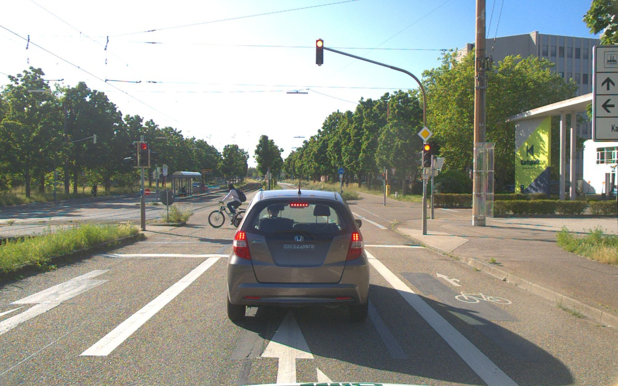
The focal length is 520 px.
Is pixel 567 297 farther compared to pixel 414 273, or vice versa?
pixel 414 273

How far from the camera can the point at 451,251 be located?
13.8 meters

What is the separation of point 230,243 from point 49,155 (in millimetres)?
48745

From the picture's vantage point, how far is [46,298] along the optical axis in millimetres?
7210

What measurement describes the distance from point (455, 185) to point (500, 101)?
10904 mm

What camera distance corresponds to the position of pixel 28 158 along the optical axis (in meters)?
55.0

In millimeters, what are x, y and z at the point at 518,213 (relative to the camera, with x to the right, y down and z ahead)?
(12451, 1362, 31620)

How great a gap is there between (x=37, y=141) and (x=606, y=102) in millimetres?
55976

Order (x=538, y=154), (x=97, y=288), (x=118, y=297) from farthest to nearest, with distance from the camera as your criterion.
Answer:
(x=538, y=154) > (x=97, y=288) > (x=118, y=297)

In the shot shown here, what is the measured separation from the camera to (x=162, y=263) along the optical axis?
35.7ft

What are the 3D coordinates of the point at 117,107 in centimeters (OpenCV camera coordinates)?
(-3016, -1200, 7964)

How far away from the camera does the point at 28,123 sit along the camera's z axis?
2073 inches

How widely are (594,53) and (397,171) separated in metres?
44.1

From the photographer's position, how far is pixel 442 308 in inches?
268

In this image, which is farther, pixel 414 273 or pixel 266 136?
pixel 266 136

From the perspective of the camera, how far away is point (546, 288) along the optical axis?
26.9 ft

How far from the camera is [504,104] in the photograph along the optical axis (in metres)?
53.0

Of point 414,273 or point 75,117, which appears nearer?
point 414,273

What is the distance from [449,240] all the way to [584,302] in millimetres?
9587

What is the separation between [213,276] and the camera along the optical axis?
923cm

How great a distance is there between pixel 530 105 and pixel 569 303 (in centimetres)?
4878

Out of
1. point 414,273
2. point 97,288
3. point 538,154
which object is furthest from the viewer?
point 538,154

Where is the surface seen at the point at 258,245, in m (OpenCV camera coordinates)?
(-0.60, 0.59, 5.69)
